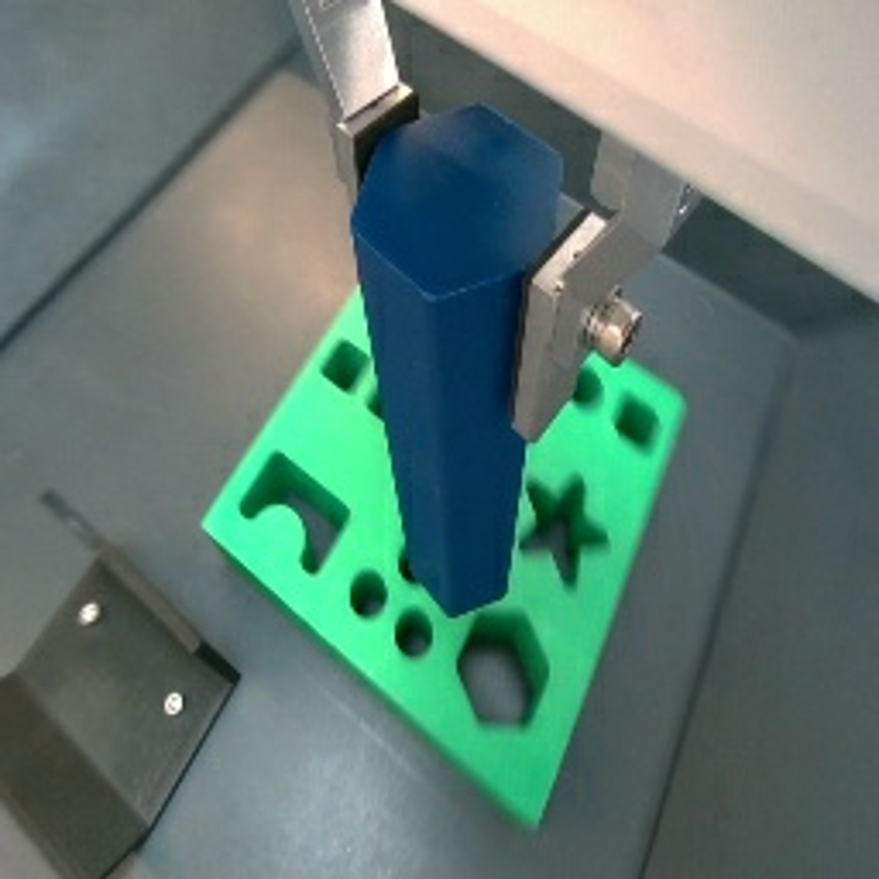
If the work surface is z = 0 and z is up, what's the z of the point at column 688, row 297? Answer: About 0.0 cm.
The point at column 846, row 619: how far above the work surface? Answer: About 6.3 cm.
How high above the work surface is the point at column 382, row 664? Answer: About 5.0 cm.
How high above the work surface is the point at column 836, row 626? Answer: About 6.1 cm.
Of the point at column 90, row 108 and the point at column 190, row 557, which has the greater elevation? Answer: The point at column 90, row 108.
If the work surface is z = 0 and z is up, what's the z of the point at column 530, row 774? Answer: About 5.0 cm.
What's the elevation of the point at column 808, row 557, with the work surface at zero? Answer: About 4.4 cm.
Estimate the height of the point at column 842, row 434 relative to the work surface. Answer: About 5.1 cm.
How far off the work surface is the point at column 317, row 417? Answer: About 4.9 cm.
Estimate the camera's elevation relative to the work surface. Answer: About 35.3 cm.
